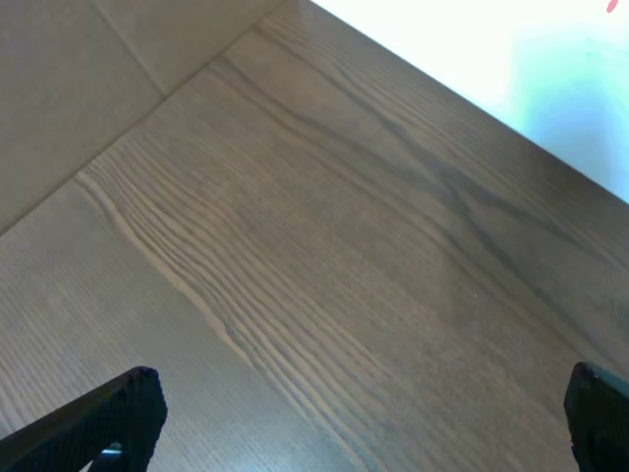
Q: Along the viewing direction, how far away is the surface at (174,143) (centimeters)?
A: 49.3 centimeters.
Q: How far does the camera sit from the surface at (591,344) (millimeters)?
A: 353 millimeters.
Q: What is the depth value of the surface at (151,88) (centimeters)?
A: 49.8 centimeters.
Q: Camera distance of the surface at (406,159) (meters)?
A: 0.445 meters.
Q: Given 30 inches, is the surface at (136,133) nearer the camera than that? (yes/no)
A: Yes.
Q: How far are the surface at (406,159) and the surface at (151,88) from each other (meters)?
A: 0.299 meters.
